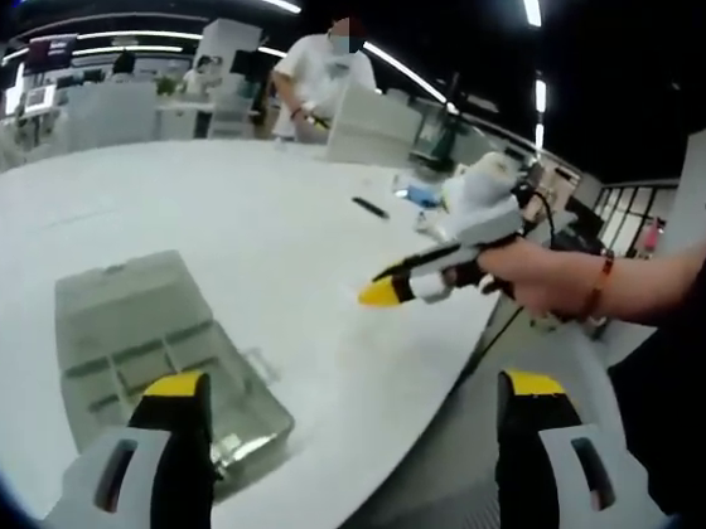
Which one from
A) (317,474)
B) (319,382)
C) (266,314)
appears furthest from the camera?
(266,314)

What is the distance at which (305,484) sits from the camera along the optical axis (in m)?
0.155

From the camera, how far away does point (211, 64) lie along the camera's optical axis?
273.7 cm

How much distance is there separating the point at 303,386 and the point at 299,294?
0.136m

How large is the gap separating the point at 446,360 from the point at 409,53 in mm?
5189

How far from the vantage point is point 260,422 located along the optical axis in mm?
149

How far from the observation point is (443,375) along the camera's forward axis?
0.974ft

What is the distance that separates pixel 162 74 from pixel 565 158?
7.174 metres

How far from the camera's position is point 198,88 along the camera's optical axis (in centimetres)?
279.5

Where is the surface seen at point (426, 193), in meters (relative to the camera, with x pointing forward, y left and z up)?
(0.990, -0.287, 0.276)

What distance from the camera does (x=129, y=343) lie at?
15.6 cm

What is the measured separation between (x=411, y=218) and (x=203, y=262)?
0.592m

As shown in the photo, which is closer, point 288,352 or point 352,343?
point 288,352

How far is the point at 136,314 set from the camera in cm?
18.1

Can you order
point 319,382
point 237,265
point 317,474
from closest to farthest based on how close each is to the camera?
point 317,474 → point 319,382 → point 237,265

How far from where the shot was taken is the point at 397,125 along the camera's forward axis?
128.3cm

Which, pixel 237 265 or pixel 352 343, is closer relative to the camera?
pixel 352 343

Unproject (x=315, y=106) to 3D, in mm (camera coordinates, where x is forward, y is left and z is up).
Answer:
(1239, 197, 840)

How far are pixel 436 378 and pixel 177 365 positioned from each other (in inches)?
10.80

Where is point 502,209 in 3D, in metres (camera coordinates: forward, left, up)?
(0.204, -0.130, 0.047)

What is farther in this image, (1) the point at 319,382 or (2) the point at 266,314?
(2) the point at 266,314

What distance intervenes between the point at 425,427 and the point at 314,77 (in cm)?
160.0

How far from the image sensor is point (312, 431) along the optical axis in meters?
0.198
